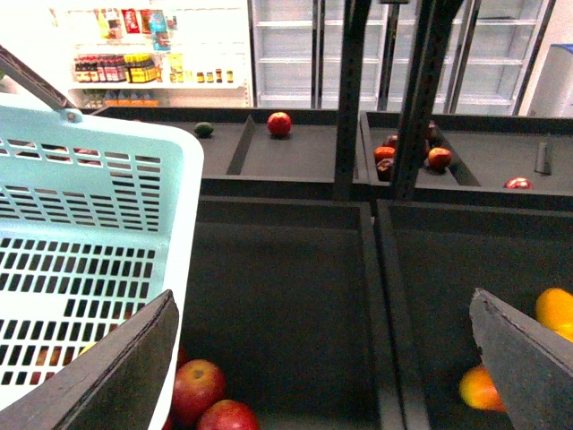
the turquoise basket at (99, 171) L-R distance from jaws = 0.21 m left
measured depth of the turquoise basket at (99, 171) = 0.38 m
